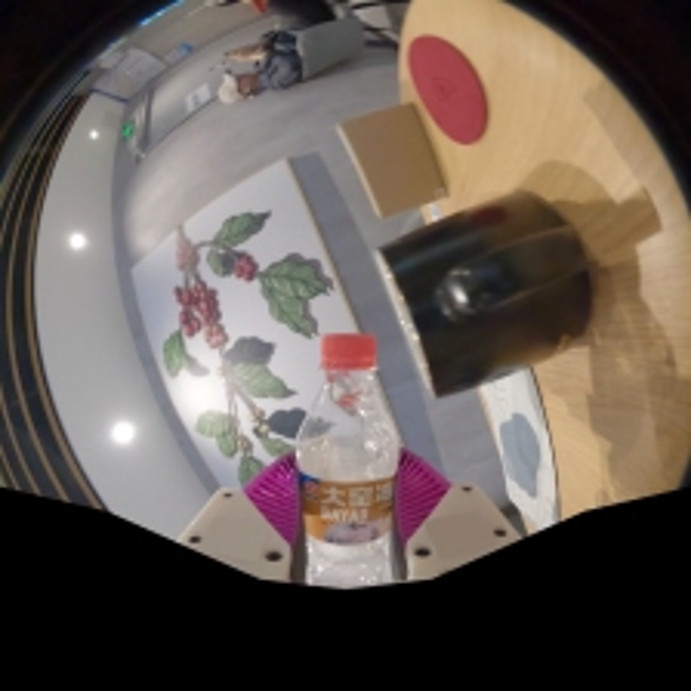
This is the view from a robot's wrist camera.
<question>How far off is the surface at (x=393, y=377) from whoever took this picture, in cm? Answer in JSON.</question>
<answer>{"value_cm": 125.2}</answer>
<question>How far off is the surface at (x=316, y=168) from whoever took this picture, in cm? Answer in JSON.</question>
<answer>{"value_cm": 111.2}</answer>
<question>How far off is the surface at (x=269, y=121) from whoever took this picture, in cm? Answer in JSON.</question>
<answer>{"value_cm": 108.0}</answer>
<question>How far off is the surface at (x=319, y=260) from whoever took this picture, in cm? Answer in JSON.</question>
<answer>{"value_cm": 114.7}</answer>
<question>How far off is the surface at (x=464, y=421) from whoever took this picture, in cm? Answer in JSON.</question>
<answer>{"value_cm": 125.1}</answer>
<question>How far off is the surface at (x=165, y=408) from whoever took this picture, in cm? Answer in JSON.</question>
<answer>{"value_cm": 148.9}</answer>
